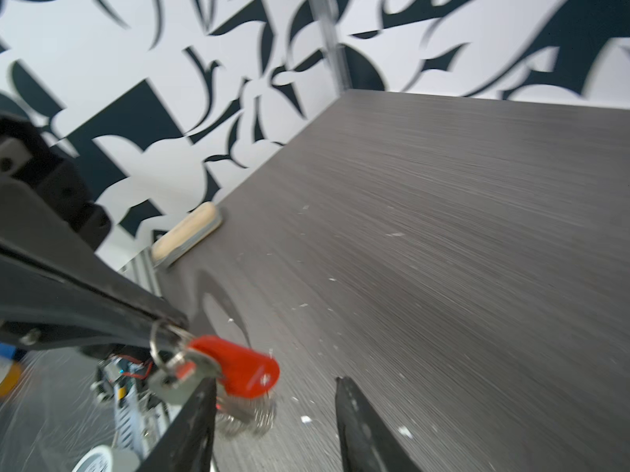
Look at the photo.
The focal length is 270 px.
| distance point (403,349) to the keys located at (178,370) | 29cm |
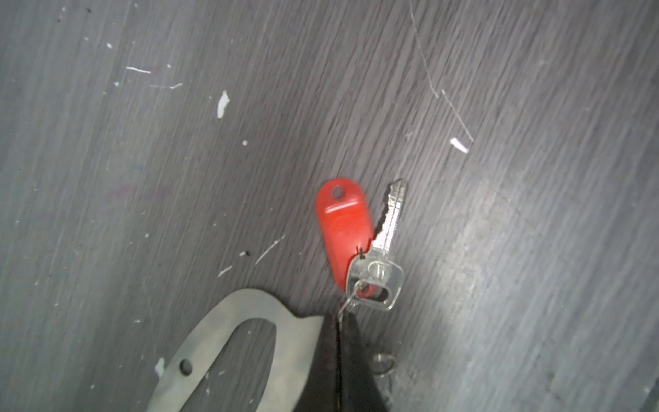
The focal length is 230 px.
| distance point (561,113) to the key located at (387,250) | 9cm |
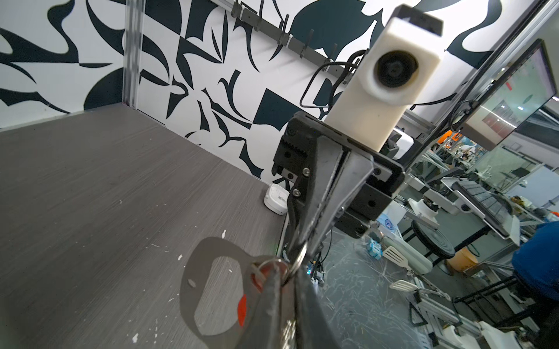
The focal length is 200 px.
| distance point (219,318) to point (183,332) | 6cm |
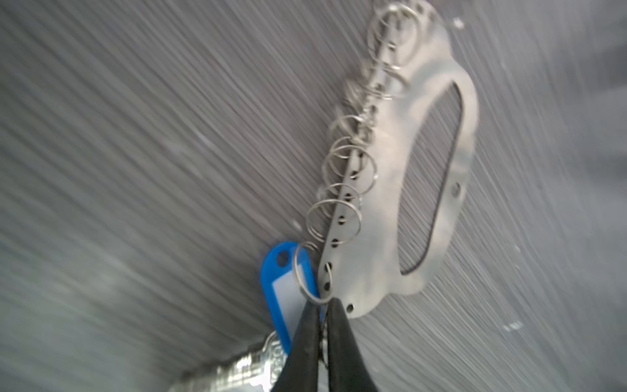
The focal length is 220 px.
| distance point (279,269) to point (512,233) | 17cm |
